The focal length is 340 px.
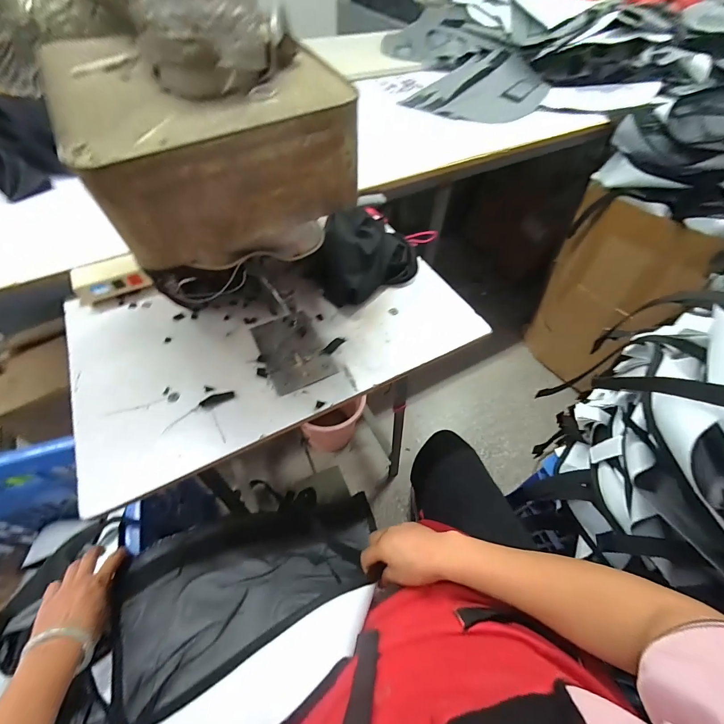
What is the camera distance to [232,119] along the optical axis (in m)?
0.283

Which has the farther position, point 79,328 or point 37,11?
point 79,328

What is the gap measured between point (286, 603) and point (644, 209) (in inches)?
44.78

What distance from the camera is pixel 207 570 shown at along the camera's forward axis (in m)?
0.486

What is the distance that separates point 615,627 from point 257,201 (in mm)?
501

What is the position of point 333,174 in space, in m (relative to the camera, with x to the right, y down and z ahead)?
(-0.027, -0.179, 0.326)

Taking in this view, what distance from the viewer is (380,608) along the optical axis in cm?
43.2

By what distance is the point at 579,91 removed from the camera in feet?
3.143

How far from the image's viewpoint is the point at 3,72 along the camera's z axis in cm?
35.9

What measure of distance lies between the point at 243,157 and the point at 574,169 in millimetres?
1273

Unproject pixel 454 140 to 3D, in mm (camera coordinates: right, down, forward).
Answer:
(265, -637, 985)

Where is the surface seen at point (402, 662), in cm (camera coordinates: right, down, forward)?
(4.0, 29.7, 33.8)

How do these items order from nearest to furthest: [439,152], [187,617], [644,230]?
[187,617] < [644,230] < [439,152]

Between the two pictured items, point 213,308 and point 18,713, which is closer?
point 18,713

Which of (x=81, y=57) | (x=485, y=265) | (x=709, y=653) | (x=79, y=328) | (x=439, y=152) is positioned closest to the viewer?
(x=709, y=653)

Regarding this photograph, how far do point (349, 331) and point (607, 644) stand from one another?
459 mm

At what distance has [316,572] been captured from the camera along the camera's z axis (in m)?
0.492

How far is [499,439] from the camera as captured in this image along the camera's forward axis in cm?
118.7

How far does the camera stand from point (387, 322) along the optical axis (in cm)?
57.4

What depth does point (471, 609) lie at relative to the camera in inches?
15.03

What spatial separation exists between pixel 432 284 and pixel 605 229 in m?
0.672

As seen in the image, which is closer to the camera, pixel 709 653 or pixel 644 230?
pixel 709 653

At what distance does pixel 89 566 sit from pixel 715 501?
763 mm
